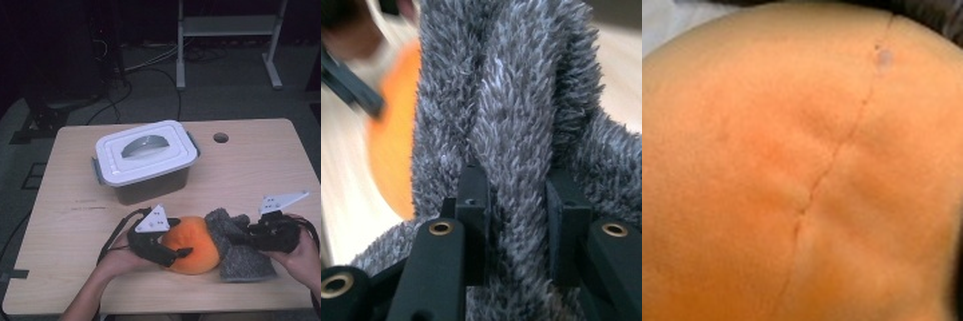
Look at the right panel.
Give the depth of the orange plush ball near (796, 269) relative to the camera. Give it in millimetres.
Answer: 87 millimetres.
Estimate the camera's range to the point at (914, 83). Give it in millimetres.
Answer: 99 millimetres.
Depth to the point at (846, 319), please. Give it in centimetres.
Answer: 8.8 centimetres.
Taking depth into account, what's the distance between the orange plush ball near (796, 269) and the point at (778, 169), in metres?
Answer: 0.017 metres.
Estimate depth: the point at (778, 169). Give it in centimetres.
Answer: 9.0 centimetres.
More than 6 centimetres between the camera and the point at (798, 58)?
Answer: Yep.
